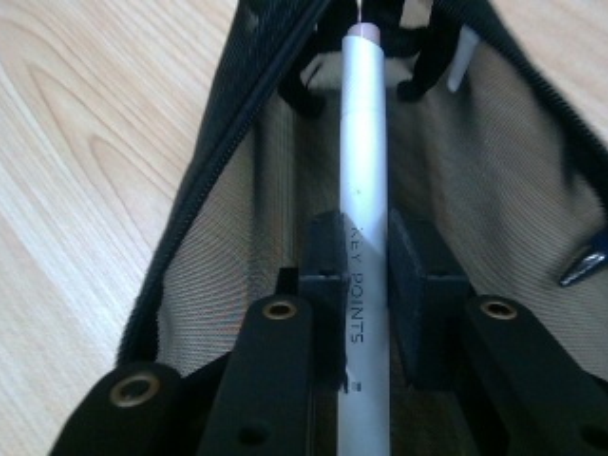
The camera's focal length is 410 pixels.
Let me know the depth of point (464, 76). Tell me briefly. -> I'd estimate 166 mm.
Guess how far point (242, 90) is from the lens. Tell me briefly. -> It's about 80 mm away.
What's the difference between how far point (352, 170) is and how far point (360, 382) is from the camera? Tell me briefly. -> Looks like 24 mm.
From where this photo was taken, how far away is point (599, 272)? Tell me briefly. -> 139 mm.
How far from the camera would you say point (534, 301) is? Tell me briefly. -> 139 mm from the camera.
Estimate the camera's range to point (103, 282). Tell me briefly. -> Around 158 mm.
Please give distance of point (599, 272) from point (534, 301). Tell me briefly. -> approx 25 mm
